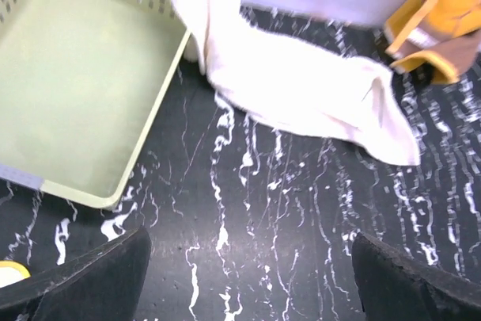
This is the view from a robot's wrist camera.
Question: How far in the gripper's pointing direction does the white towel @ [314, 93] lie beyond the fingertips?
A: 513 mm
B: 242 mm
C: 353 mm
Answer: C

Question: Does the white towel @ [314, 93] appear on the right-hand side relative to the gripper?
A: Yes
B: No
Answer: A

